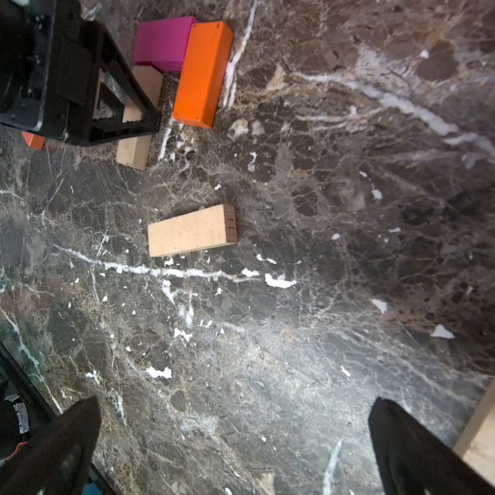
> how much further does the gripper need to advance to be level with the orange block located at 209,45
I need it in m. Tell me briefly.
Still 0.166 meters.
> Does the TCP fall short of the pink block located at 162,36 after 0.09 meters along its heading?
Yes.
> Give me the side offset to the orange block located at 209,45, measured from the fingertips. I need it in m. Tell me briefly.
I'd say 0.017 meters left.
> How much should the hand move up or down, in its own frame, to line up with the orange block located at 209,45 in m? Tell me briefly.
Should be 0.122 meters up.
> For alignment with the pink block located at 162,36, is a left correction of the hand required?
Yes.
> My hand camera: how far up or down to the pink block located at 162,36 from my aim in m? Tell me briefly.
Moving 0.132 meters up aligns it.
